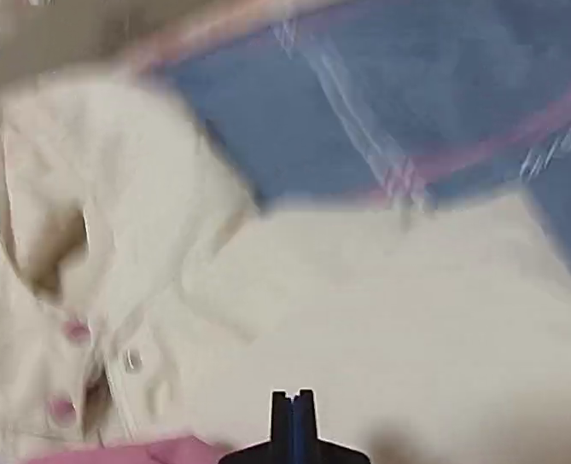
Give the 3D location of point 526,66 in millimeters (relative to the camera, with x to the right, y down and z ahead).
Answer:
(204, -145, 401)

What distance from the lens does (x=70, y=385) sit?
26.4cm

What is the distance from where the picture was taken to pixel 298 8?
63.4cm

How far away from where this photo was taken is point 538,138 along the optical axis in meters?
0.343

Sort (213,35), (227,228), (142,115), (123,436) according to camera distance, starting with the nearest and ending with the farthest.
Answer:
(123,436) → (227,228) → (142,115) → (213,35)

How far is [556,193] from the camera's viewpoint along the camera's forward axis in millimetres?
306

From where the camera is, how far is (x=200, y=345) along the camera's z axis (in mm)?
272

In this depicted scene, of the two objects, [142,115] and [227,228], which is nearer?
[227,228]

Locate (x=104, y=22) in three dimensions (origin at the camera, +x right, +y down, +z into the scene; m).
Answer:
(-0.274, -0.322, 0.723)

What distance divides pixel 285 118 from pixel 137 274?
21.5 cm

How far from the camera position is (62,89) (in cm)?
45.0

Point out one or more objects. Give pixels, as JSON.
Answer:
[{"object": "jacket", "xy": [386, 299]}]

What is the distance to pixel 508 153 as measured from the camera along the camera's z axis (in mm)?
346

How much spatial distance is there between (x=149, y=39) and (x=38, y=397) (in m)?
0.639

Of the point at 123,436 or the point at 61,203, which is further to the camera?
the point at 61,203

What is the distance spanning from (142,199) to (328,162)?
0.146 meters

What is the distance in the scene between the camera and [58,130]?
407 millimetres

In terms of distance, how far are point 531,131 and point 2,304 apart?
376 millimetres
